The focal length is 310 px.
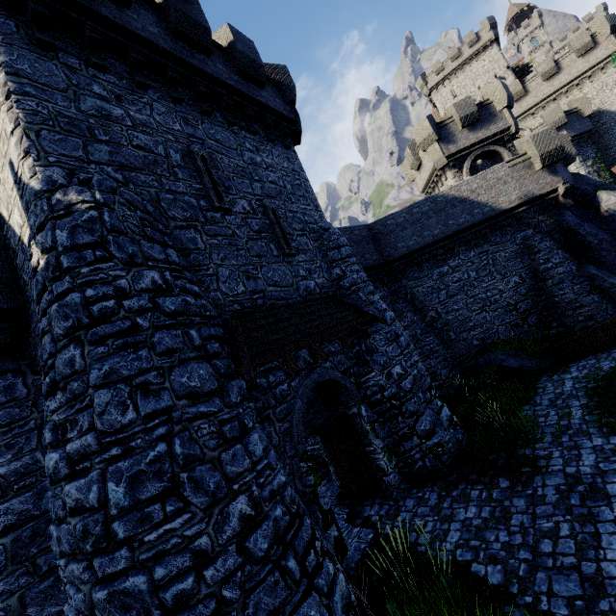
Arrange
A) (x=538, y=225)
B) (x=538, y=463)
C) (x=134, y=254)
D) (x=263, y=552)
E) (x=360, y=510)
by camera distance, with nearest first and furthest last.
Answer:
(x=263, y=552) → (x=134, y=254) → (x=538, y=463) → (x=360, y=510) → (x=538, y=225)

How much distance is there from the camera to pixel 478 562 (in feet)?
19.9

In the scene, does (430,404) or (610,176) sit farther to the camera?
(610,176)

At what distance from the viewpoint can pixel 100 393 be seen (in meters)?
4.59

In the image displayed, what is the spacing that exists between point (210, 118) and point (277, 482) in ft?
34.3

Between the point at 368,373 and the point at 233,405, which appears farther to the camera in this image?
the point at 368,373

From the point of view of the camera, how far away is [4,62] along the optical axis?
19.4ft

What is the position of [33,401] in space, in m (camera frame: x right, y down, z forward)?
(-6.02, 2.06, 6.75)

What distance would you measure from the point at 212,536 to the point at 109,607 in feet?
4.69

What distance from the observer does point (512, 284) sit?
57.2ft

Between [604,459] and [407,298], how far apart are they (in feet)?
38.1

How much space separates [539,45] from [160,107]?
11306 cm

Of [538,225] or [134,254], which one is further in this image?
[538,225]

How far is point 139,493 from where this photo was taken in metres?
4.19

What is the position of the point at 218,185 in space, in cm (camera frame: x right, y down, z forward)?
(-255, -347, 872)

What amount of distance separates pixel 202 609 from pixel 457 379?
15.3 metres

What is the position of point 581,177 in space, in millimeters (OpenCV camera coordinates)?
(16725, -7966, 18812)

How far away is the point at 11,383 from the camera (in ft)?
21.7

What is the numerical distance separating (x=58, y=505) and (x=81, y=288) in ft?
10.7

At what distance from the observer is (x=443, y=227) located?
17.7 m

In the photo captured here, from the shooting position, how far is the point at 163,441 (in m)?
4.49

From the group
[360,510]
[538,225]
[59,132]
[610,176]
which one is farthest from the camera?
[610,176]

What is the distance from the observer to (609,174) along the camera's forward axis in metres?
30.0
